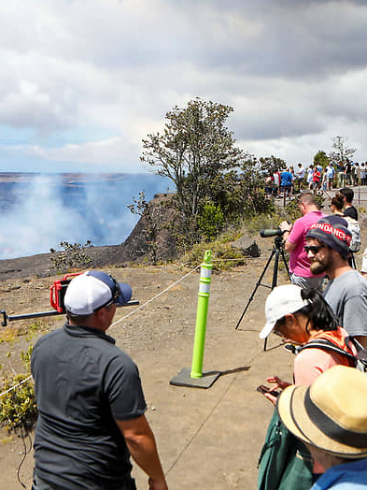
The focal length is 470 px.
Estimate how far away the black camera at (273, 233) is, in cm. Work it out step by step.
Edges: (259, 233), (286, 230)
Actual size ≈ 33.0 cm
Size in the image = sqrt((286 - 259)^2 + (233 - 230)^2) = 27 px
Distance = focal length * actual size / size in the image = 470 * 33.0 / 27 = 574.4 cm
